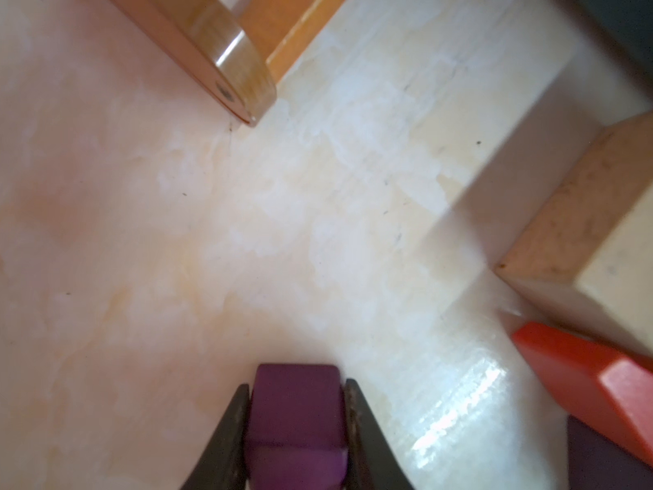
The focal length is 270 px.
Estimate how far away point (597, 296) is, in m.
0.065
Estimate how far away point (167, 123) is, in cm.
10.5
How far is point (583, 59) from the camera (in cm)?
9.3
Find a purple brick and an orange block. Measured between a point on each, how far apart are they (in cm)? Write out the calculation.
Purple brick: pixel (296, 434), depth ≈ 7.7 cm
Orange block: pixel (579, 385), depth ≈ 7.4 cm
Difference in the image plane ≈ 7.8 cm
Depth difference = 7.7 − 7.4 = 0.3 cm
Distance = √(difference in the image plane² + depth difference²) = √(7.8² + 0.3²) = 7.8 cm
